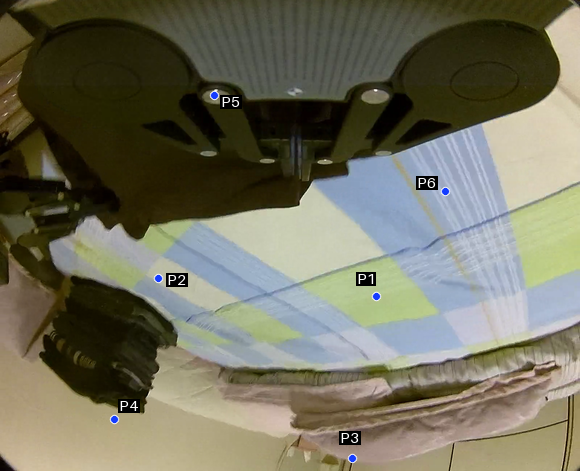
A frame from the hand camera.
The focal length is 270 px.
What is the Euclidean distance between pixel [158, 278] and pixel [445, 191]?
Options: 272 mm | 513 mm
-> 513 mm
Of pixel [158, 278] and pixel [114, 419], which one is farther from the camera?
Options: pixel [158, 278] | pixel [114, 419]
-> pixel [114, 419]
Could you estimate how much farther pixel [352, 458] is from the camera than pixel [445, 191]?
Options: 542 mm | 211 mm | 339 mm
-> 339 mm
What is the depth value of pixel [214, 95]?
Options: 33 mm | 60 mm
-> 60 mm
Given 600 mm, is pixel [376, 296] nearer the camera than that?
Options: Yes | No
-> Yes
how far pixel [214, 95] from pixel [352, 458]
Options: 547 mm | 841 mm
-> 841 mm
